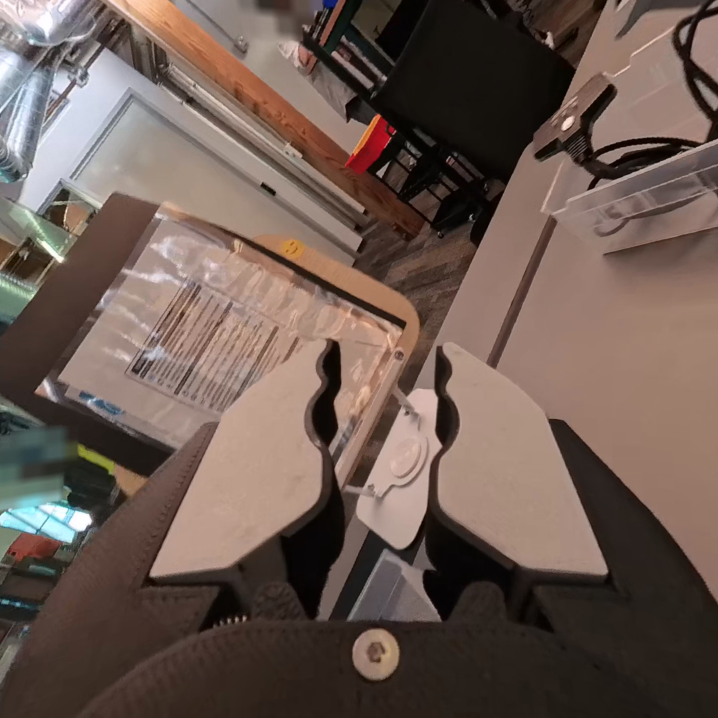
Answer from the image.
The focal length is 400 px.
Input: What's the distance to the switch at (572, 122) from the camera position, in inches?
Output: 17.3 inches or so.
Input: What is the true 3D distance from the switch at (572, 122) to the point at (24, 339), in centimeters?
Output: About 67.4 centimeters, straight-line.
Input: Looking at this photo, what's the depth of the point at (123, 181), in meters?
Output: Maybe 3.665 meters.
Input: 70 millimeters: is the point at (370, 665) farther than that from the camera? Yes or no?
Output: no
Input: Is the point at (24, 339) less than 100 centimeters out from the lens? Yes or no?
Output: yes
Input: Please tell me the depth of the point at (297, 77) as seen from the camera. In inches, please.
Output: About 185.5 inches.
